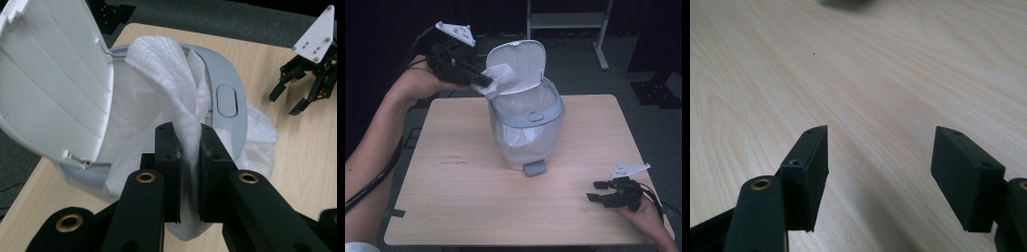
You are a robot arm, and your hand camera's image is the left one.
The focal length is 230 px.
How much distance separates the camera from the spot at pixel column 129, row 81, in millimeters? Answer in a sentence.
Looking through the camera, the spot at pixel column 129, row 81 is about 333 millimeters away.
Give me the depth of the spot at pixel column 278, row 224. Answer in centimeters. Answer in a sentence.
Looking through the camera, the spot at pixel column 278, row 224 is about 5.4 centimeters away.
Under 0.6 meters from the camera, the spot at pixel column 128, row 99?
yes
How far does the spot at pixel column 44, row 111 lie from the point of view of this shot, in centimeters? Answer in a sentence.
Measured from the camera, the spot at pixel column 44, row 111 is 18.2 centimeters away.
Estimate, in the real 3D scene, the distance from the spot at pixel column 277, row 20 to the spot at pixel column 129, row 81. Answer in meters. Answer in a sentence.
The spot at pixel column 129, row 81 lies at a distance from the spot at pixel column 277, row 20 of about 1.598 meters.
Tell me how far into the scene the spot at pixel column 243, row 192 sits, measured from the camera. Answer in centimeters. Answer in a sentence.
In camera coordinates, the spot at pixel column 243, row 192 has a depth of 6.6 centimeters.
